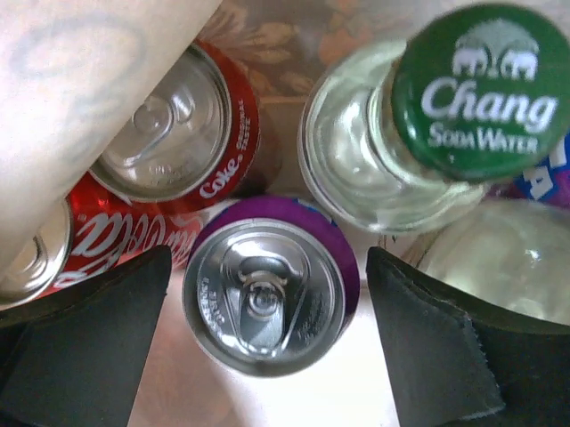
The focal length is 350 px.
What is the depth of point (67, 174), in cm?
8.5
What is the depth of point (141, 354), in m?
0.121
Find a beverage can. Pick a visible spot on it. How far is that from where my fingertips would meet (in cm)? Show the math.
Where the fingertips would meet: pixel (267, 256), depth ≈ 14.9 cm
Beverage can: pixel (272, 280), depth ≈ 11.2 cm
Forward = object depth - fingertip depth = 11.2 - 14.9 = -3.7 cm
Right of the fingertips ≈ 0.3 cm
Down from the fingertips ≈ 0.3 cm
Total distance = sqrt(forward^2 + right^2 + down^2) = sqrt((-3.7)^2 + 0.3^2 + 0.3^2) = 3.7 cm
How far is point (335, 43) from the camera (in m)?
0.209
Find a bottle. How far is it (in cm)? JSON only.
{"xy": [436, 116], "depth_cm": 5.2}
